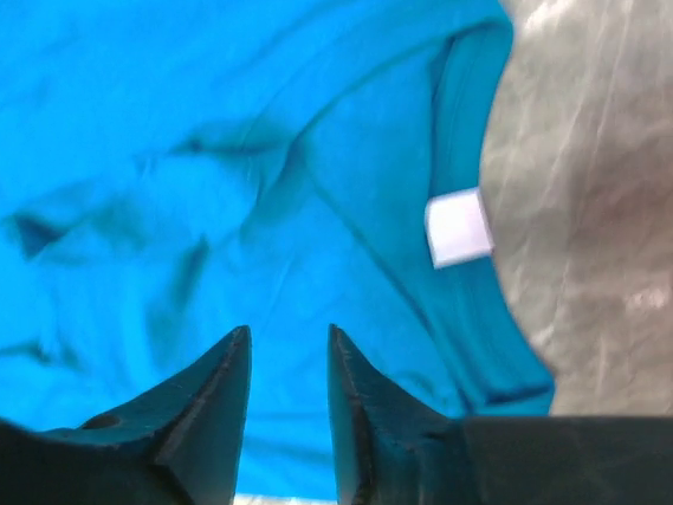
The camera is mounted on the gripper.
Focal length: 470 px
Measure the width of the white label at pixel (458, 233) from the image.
Approx. 1.0 inches.
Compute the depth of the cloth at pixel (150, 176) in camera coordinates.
Approx. 8.3 inches.
